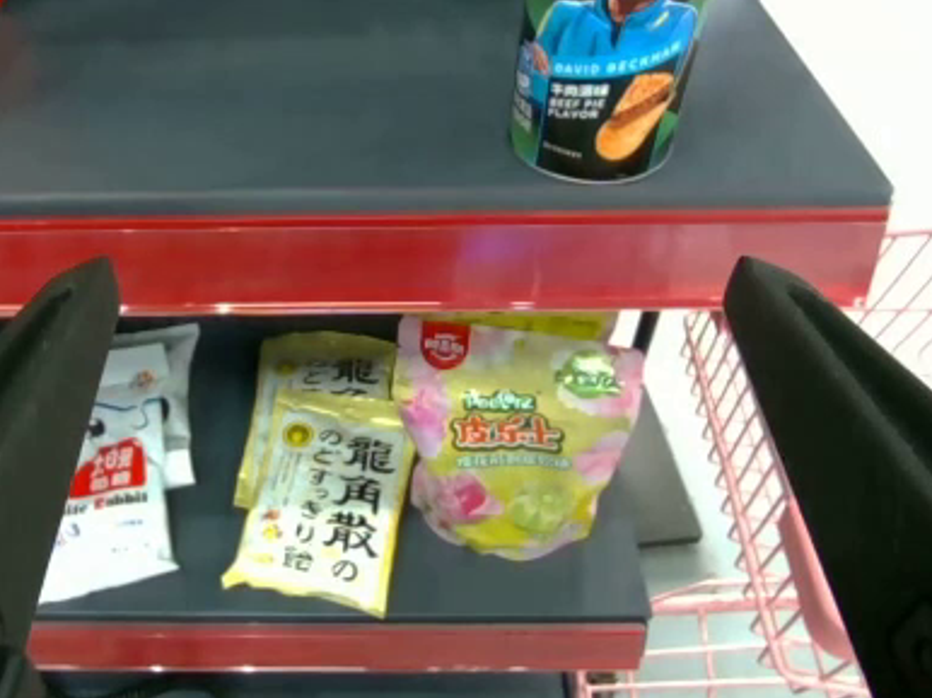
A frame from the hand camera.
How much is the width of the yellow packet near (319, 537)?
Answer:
0.122 m
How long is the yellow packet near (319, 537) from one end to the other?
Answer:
0.186 m
